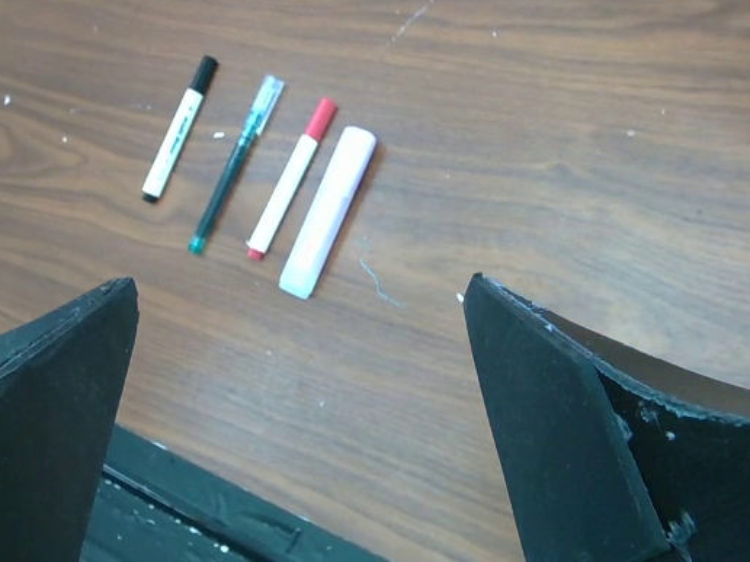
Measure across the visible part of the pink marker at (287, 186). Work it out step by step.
Actual size ≈ 12.2 cm
Opposite edges: (251, 258), (330, 101)
Size in the image = √((330 − 251)² + (258 − 101)²) = 176 px
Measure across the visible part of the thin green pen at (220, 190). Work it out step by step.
Actual size ≈ 14.2 cm
Opposite edges: (190, 252), (276, 79)
Size in the image = √((276 − 190)² + (252 − 79)²) = 193 px
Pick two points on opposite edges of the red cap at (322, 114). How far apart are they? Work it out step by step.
Actual size ≈ 3.0 cm
Opposite edges: (311, 137), (330, 100)
Size in the image = √((330 − 311)² + (137 − 100)²) = 42 px
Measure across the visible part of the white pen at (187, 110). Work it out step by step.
Actual size ≈ 12.2 cm
Opposite edges: (147, 201), (211, 58)
Size in the image = √((211 − 147)² + (201 − 58)²) = 157 px
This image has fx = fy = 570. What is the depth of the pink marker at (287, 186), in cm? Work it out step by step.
Distance from the camera = focal length × actual size ÷ size in the image = 570 × 12.2 ÷ 176 = 39.5 cm
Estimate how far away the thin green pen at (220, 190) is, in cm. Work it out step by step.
Distance from the camera = focal length × actual size ÷ size in the image = 570 × 14.2 ÷ 193 = 41.9 cm
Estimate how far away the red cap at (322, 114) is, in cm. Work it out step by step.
Distance from the camera = focal length × actual size ÷ size in the image = 570 × 3.0 ÷ 42 = 40.7 cm
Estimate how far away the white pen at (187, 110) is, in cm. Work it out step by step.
Distance from the camera = focal length × actual size ÷ size in the image = 570 × 12.2 ÷ 157 = 44.3 cm
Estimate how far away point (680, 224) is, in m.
0.316
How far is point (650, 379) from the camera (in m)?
0.081
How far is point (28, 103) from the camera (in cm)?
51.5
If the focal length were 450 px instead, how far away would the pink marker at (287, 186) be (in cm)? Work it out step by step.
Distance from the camera = focal length × actual size ÷ size in the image = 450 × 12.2 ÷ 176 = 31.2 cm
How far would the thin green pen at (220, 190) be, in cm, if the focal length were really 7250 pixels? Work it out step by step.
Distance from the camera = focal length × actual size ÷ size in the image = 7250 × 14.2 ÷ 193 = 533.4 cm
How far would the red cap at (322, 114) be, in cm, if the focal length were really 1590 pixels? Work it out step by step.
Distance from the camera = focal length × actual size ÷ size in the image = 1590 × 3.0 ÷ 42 = 113.6 cm
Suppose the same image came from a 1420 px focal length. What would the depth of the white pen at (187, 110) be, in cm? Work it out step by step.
Distance from the camera = focal length × actual size ÷ size in the image = 1420 × 12.2 ÷ 157 = 110.3 cm
